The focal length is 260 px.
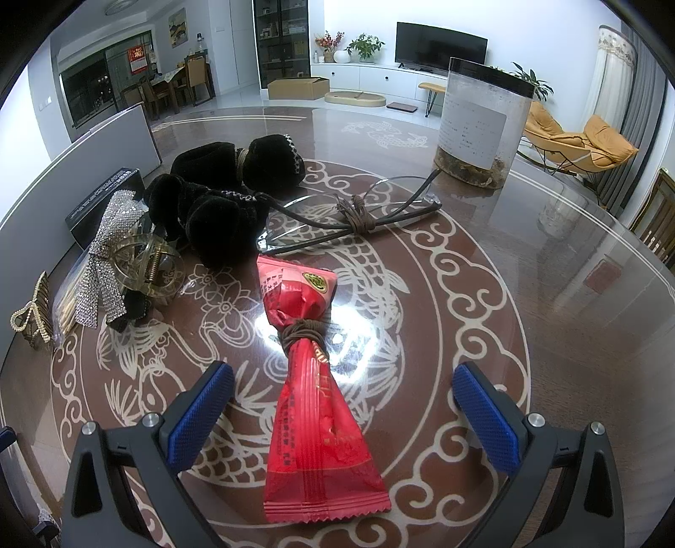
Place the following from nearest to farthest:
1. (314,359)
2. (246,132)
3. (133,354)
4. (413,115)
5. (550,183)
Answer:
(314,359) < (133,354) < (550,183) < (246,132) < (413,115)

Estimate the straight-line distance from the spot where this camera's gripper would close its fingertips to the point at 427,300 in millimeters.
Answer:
57

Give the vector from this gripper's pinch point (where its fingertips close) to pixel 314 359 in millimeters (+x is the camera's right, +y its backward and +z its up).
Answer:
(-11, 38, 11)

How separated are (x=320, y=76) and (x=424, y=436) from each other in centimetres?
319.3

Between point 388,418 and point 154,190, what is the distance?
18.5 cm

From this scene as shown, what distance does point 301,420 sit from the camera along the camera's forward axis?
0.255 ft

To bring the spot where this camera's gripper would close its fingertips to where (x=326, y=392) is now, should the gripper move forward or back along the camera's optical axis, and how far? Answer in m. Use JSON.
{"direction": "back", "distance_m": 0.044}

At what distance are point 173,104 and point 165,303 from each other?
425.6 cm

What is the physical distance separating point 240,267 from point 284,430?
0.107 meters

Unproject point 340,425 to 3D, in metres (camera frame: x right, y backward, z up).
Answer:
(0.000, -0.080, -0.046)

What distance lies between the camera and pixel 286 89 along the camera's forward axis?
214.9cm

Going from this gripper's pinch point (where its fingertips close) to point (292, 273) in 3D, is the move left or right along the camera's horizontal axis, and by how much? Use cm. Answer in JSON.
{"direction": "left", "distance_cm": 2.3}

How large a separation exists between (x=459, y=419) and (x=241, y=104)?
3386 mm

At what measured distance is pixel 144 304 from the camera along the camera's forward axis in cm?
12.9

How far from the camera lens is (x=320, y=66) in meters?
2.053

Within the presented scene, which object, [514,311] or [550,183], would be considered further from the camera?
[550,183]

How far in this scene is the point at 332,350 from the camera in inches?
4.82

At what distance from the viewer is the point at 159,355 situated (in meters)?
0.117

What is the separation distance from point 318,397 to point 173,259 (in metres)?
0.124

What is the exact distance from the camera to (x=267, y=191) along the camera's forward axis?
0.615ft

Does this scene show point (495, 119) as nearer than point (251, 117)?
Yes

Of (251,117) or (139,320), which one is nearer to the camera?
(139,320)

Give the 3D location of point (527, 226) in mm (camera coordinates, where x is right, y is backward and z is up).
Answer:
(165, -182, 56)

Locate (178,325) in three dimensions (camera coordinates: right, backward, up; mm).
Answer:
(-94, -129, -21)

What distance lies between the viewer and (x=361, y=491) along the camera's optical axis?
0.070 m

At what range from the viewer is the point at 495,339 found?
0.124m

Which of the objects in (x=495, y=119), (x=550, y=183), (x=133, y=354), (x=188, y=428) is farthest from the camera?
(x=550, y=183)
